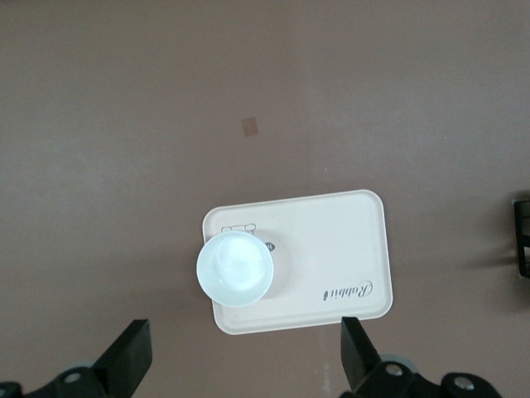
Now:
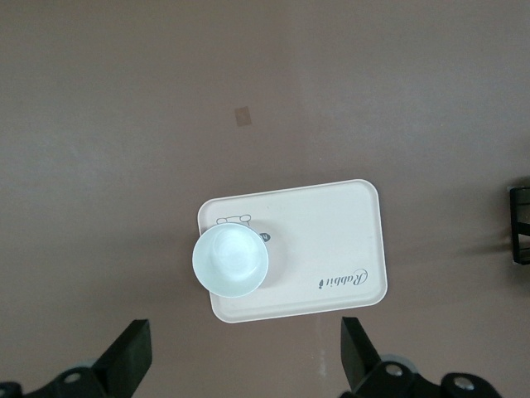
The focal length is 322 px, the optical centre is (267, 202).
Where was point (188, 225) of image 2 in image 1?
[192, 233]
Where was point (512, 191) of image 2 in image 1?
[516, 204]
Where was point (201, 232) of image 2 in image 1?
[206, 240]
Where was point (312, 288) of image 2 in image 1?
[317, 300]
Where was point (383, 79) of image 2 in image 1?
[387, 92]
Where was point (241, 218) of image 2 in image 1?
[246, 227]
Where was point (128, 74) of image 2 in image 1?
[139, 84]
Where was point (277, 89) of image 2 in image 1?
[284, 101]
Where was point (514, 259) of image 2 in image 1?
[521, 273]
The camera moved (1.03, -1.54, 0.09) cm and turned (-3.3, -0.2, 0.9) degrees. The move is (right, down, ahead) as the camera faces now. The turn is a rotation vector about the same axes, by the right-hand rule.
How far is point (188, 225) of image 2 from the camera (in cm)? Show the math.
Same point in image 1: (192, 233)
Lens distortion: small
With the camera's turn undone = (192, 233) rotated by (3.3, 0.2, -0.9) degrees = (194, 216)
Shift in y = 216 - 225 = -9 px, too small to triangulate
Estimated depth ≈ 55.2 cm
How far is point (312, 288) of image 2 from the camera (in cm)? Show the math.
Same point in image 1: (317, 300)
Lens distortion: small
With the camera's turn undone = (317, 300) rotated by (3.3, 0.2, -0.9) degrees = (319, 279)
Shift in y = 279 - 288 = -9 px, too small to triangulate
Estimated depth ≈ 55.7 cm
